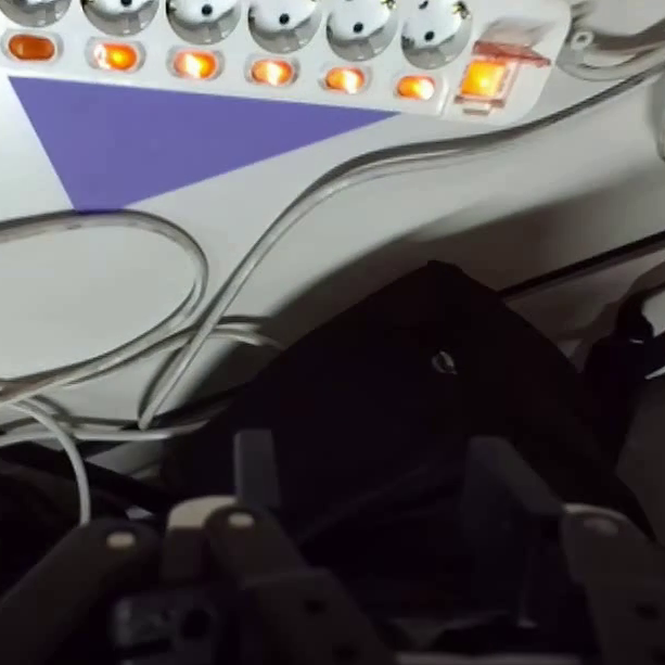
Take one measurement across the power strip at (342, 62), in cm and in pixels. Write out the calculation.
Real size ≈ 29.6 cm
Endpoints: (4, 62), (552, 62)
Size in pixels = 552 - 4 = 548 px
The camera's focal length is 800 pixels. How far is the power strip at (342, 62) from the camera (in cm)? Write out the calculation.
Distance from the camera = focal length · real size / size in pixels = 800 · 29.6 / 548 = 43.2 cm
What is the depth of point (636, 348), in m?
0.629
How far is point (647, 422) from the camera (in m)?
0.699
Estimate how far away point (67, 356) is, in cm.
60.4
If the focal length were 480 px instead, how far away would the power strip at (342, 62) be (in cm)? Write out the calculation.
Distance from the camera = focal length · real size / size in pixels = 480 · 29.6 / 548 = 25.9 cm
